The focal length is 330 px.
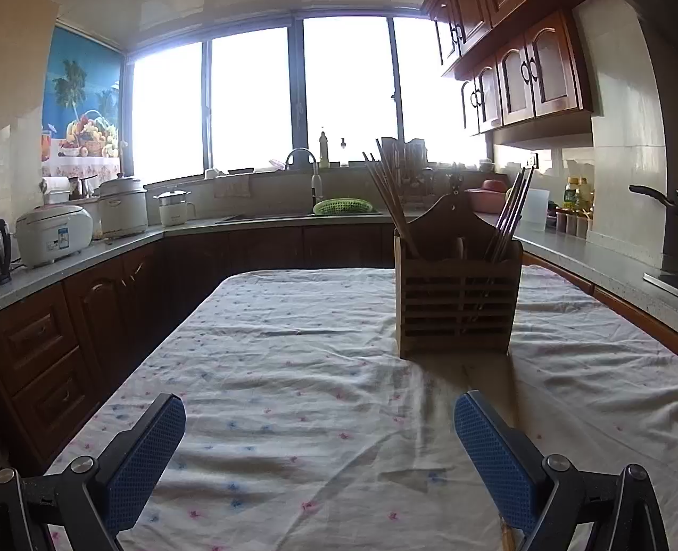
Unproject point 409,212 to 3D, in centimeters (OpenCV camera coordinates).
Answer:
(35.3, -31.5, 159.6)

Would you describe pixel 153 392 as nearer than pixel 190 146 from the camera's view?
Yes

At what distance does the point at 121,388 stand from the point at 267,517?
248 mm

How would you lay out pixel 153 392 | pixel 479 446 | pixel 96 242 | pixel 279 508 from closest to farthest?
pixel 479 446 → pixel 279 508 → pixel 153 392 → pixel 96 242

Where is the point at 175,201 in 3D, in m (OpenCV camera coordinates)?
(-0.900, -0.426, 1.630)

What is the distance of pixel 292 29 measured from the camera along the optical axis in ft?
5.95

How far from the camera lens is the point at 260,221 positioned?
4.752 ft

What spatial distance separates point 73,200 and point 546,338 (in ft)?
6.65

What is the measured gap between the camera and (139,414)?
0.855ft

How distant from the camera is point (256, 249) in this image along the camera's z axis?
4.870ft

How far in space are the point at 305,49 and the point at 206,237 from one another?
1.51 m

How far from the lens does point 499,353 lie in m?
0.37

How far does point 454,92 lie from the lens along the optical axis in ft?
6.20

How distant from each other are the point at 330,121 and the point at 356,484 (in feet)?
7.10

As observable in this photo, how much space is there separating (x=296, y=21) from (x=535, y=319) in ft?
7.79

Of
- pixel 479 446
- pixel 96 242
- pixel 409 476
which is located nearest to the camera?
pixel 479 446

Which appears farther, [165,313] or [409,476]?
[165,313]

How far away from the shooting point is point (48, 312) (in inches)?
27.48

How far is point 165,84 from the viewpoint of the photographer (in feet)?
6.22

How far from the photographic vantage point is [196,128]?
6.583ft

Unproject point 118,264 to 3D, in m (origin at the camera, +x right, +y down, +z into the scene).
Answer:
(-0.875, -0.058, 1.098)

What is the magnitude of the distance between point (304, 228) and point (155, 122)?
1.61 meters
